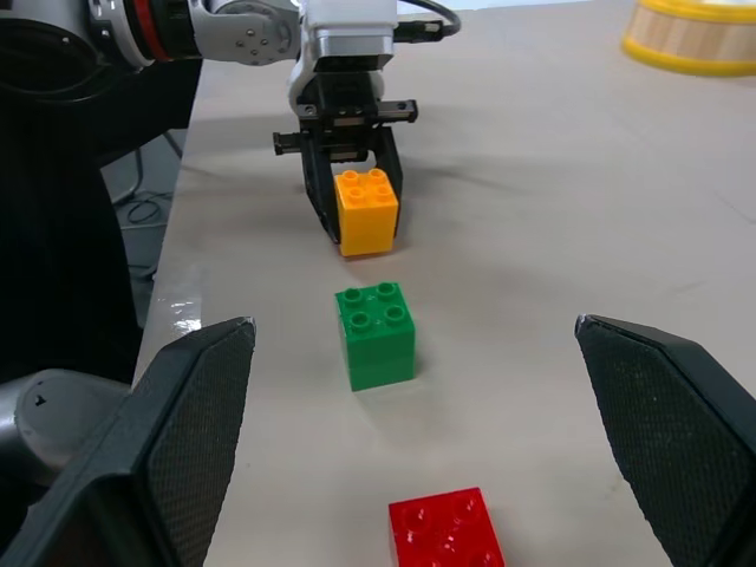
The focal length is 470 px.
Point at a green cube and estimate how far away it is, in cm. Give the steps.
Pixel: (373, 313)
Edges: (368, 287), (388, 383)
Size in the image = √((388 − 368)² + (383 − 287)²) = 98 px
True size ≈ 4.5 cm
Depth = focal length × true size / size in the image = 470 × 4.5 / 98 = 21.6 cm
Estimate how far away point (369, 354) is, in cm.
20.0
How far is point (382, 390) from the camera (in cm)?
21.5
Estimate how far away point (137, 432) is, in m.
0.059
